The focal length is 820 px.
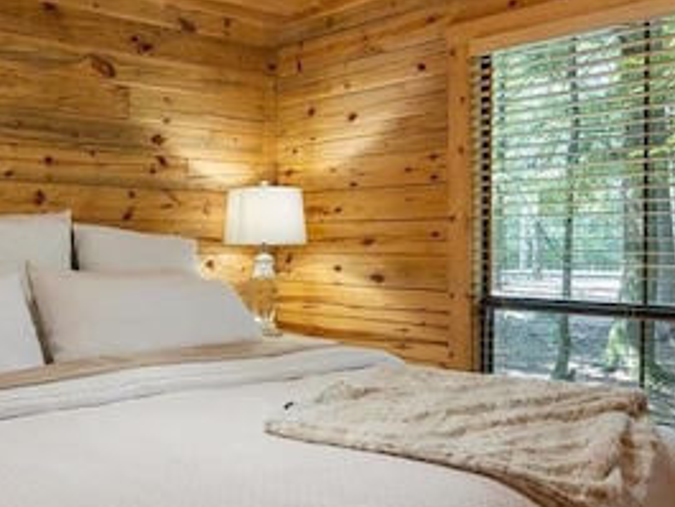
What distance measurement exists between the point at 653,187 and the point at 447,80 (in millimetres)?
890

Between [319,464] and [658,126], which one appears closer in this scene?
[319,464]

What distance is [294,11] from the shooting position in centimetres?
382

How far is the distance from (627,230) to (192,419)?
1789 mm

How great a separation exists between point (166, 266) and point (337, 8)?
57.8 inches

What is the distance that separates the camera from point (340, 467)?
1449 mm

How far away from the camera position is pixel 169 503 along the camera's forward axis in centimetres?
121

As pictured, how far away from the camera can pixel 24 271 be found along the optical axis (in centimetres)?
257

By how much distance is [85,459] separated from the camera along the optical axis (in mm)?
1403

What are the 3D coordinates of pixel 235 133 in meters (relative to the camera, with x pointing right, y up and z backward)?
(-0.49, 0.57, -3.87)

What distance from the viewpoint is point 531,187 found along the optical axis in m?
3.21

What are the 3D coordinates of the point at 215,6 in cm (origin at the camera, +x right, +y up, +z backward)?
(-56, 113, -369)

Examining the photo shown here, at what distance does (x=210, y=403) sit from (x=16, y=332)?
2.19 ft

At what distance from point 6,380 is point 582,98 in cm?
218

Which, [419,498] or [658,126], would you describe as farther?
[658,126]

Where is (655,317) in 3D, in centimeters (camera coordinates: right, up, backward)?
(99, -20, -288)

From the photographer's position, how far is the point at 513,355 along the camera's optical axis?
3.29 metres

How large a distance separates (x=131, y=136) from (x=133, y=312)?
1.18m

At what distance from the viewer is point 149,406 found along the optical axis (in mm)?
1862

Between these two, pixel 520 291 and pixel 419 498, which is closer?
pixel 419 498

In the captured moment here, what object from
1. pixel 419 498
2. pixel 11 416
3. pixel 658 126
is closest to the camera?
pixel 419 498

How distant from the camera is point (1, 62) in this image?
9.79 feet

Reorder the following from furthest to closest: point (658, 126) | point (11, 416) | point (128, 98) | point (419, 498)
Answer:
point (128, 98)
point (658, 126)
point (11, 416)
point (419, 498)
